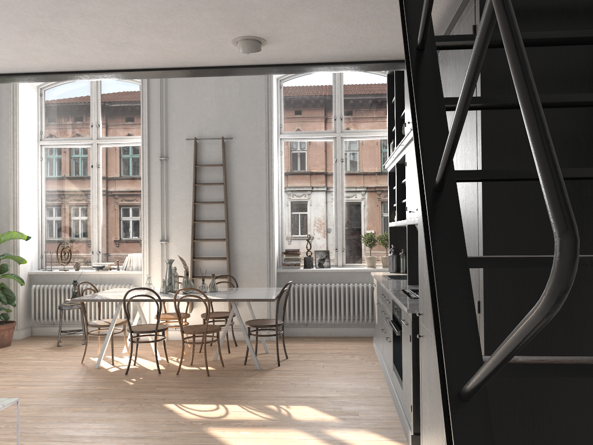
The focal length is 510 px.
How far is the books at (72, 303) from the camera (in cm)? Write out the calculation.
Opposite edges: (61, 303), (80, 303)
Physical span ~ 26.7 cm
Span in pixels = 80 - 61 = 19 px
Depth = focal length * physical span / span in pixels = 510 * 26.7 / 19 = 716.7 cm
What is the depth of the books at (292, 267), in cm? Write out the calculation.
Opposite edges: (281, 266), (300, 267)
Physical span ~ 26.9 cm
Span in pixels = sqrt((300 - 281)**2 + (267 - 266)**2) = 19 px
Depth = focal length * physical span / span in pixels = 510 * 26.9 / 19 = 722.1 cm
